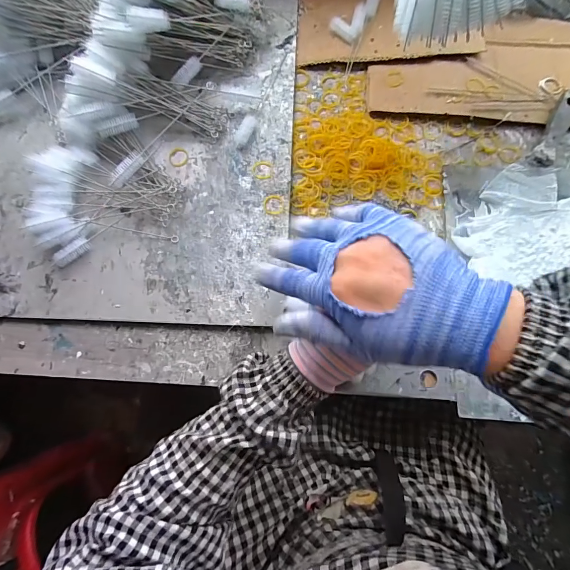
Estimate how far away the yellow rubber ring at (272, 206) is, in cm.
50.1
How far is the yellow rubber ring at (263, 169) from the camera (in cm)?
51.2
